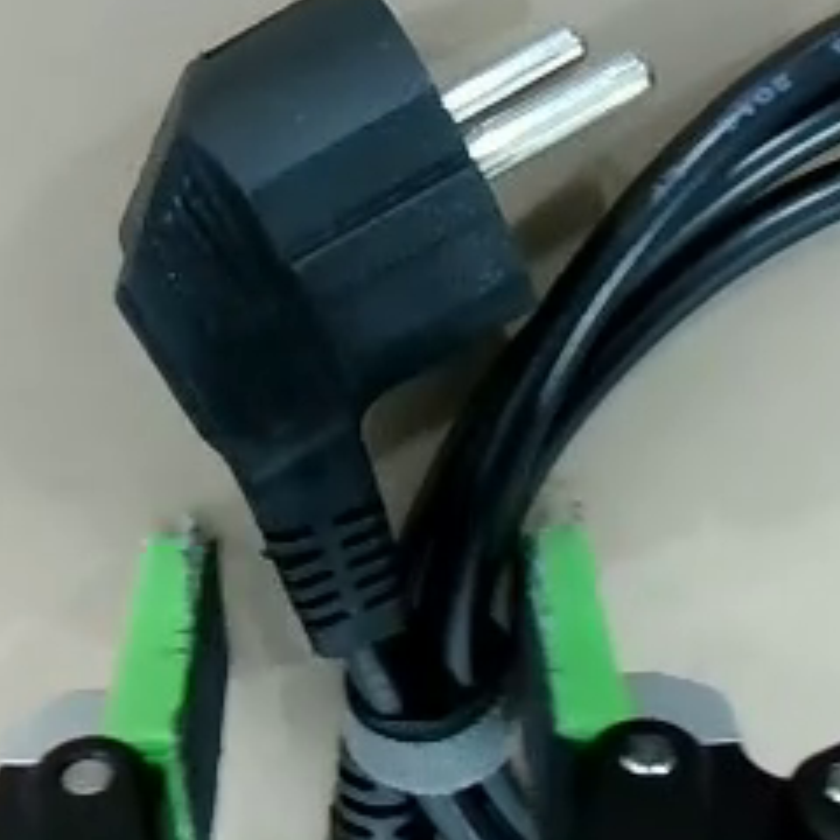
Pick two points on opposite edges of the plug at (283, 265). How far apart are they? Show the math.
Physical size ~ 3.3 cm
Edge pixels: (134, 197), (465, 349)
Apparent size = sqrt((465 - 134)**2 + (349 - 197)**2) = 364 px
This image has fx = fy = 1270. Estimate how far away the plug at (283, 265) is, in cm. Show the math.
Distance = focal length * physical size / apparent size = 1270 * 3.3 / 364 = 11.5 cm
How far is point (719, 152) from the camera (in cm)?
13.2
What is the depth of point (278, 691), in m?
0.160
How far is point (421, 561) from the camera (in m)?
0.145
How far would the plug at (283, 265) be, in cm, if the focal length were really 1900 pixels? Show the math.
Distance = focal length * physical size / apparent size = 1900 * 3.3 / 364 = 17.2 cm
